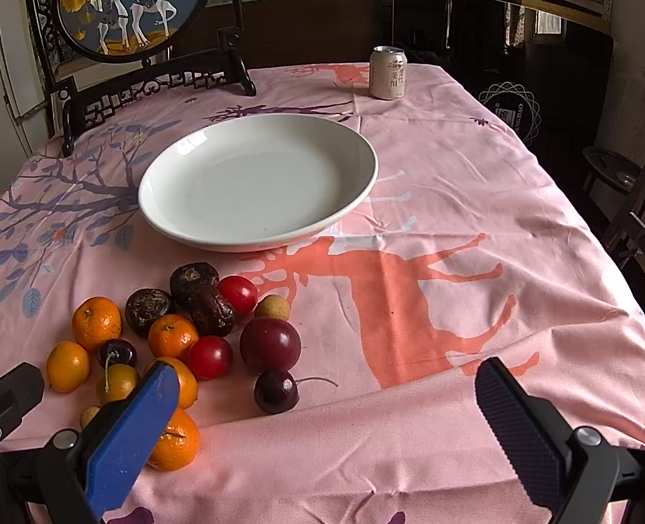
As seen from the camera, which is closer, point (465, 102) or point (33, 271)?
point (33, 271)

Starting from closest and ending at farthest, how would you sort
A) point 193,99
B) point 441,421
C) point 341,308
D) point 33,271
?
point 441,421, point 341,308, point 33,271, point 193,99

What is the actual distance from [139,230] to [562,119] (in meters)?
1.555

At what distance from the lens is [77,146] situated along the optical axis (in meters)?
0.540

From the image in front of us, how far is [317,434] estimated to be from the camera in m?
0.195

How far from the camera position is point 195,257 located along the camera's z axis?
1.026 feet

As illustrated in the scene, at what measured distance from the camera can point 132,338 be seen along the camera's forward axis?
24.9cm

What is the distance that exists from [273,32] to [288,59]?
0.416 feet

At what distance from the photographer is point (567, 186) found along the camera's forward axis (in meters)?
1.259

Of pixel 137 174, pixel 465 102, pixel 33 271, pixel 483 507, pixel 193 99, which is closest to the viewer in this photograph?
pixel 483 507

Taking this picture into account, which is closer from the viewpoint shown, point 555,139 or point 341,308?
point 341,308

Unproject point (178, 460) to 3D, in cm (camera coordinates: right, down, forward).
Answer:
(-8.3, 11.3, 17.0)

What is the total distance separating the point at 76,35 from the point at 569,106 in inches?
65.12

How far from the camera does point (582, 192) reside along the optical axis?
118.1 centimetres

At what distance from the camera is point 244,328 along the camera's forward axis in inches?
9.08

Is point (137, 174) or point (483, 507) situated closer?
point (483, 507)

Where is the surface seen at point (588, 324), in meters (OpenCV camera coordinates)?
(0.207, 0.049, 0.219)

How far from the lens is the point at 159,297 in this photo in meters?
0.257

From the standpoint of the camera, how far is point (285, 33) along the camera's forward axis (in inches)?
43.93

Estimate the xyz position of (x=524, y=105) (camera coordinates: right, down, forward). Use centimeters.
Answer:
(80.2, -62.5, 115.6)

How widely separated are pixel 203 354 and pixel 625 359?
1.040 ft

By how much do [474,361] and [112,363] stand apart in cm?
25.0

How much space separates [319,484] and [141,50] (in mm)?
718
